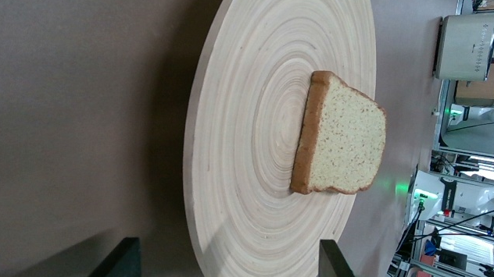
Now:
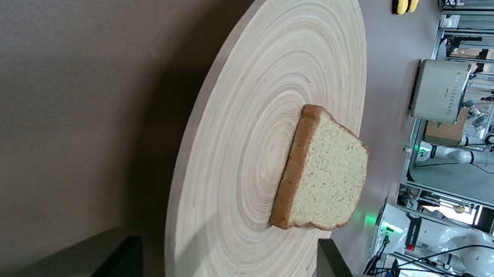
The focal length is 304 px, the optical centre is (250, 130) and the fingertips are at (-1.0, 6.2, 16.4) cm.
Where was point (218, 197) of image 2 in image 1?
[233, 164]
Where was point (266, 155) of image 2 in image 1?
[278, 124]
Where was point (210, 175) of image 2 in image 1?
[222, 143]
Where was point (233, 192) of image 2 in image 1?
[249, 160]
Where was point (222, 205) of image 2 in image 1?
[239, 173]
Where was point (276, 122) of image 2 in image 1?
[285, 91]
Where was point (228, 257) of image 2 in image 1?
[251, 222]
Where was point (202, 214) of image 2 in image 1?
[218, 179]
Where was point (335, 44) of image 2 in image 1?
[337, 7]
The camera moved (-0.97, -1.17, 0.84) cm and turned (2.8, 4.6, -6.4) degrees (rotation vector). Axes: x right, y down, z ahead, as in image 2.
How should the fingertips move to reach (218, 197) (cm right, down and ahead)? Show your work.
Same point in image 1: (233, 164)
Lens distortion: small
Corrected for the turn = (233, 164) rotated by (-2.8, -4.6, 6.4) degrees = (204, 176)
Parallax in y = 176 - 197 = -21 px
Pixels from centre = 176 - 130 = 46 px
Depth = (focal length * move down - pixels from centre * move ahead) / parallax = (304 * (-1.17) - 46 * 0.84) / (-21) = (-355.68 - 38.64) / (-21) = -394.32 / (-21) = 18.8 cm
Right of the camera = (x - centre x) * depth / focal length = (218 - 250) * 18.8 / 304 = -2.0 cm
Down from the camera = (y - centre y) * depth / focal length = (197 - 130) * 18.8 / 304 = 4.1 cm
Offset = (right, down, depth) - fingertips = (-2.0, 4.1, 18.8) - (-1.0, 6.2, 16.4) = (-1.0, -2.1, 2.4) cm
Between the fingers? no
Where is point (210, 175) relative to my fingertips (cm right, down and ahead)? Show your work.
Same point in image 1: (222, 143)
Lens distortion: small
Corrected for the turn = (222, 143) rotated by (-2.8, -4.6, 6.4) degrees = (195, 153)
Parallax in y = 153 - 175 = -22 px
Pixels from centre = 153 - 130 = 23 px
Depth = (focal length * move down - pixels from centre * move ahead) / parallax = (304 * (-1.17) - 23 * 0.84) / (-22) = (-355.68 - 19.32) / (-22) = -375 / (-22) = 17.0 cm
Right of the camera = (x - centre x) * depth / focal length = (210 - 250) * 17.0 / 304 = -2.2 cm
Down from the camera = (y - centre y) * depth / focal length = (175 - 130) * 17.0 / 304 = 2.5 cm
Offset = (right, down, depth) - fingertips = (-2.2, 2.5, 17.0) - (-1.0, 6.2, 16.4) = (-1.2, -3.7, 0.6) cm
Between the fingers? no
